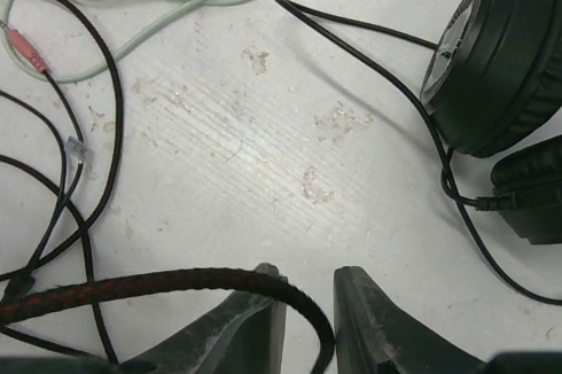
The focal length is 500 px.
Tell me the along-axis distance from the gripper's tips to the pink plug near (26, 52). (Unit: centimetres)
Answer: 20.6 cm
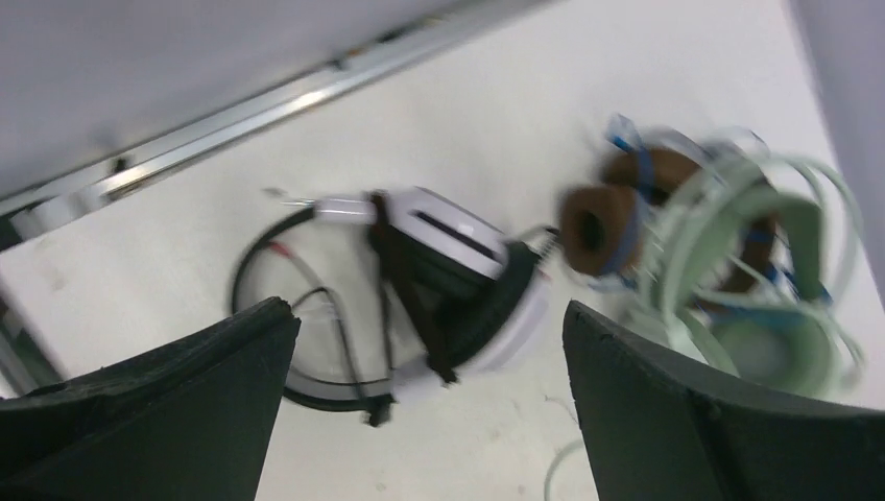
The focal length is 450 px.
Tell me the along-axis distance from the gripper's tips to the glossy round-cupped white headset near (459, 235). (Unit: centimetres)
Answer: 10.3 cm
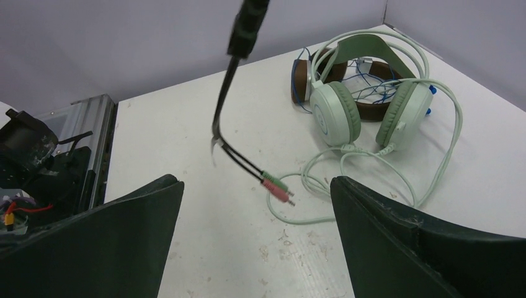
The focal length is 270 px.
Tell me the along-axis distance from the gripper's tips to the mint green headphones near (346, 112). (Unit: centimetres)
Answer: 19.7 cm
